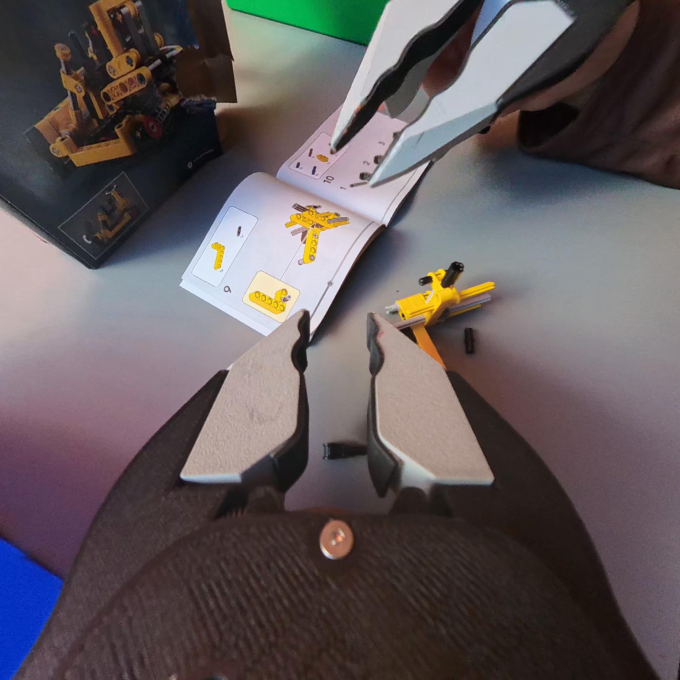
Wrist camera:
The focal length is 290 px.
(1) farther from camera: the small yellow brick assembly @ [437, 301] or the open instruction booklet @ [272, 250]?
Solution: open instruction booklet
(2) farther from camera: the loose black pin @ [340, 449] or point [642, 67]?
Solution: point [642, 67]
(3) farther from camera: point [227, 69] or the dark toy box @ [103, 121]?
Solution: point [227, 69]
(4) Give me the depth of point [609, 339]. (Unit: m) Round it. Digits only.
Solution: 0.18
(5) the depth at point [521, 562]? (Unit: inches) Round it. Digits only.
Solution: 2
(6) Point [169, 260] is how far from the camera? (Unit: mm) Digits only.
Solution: 205
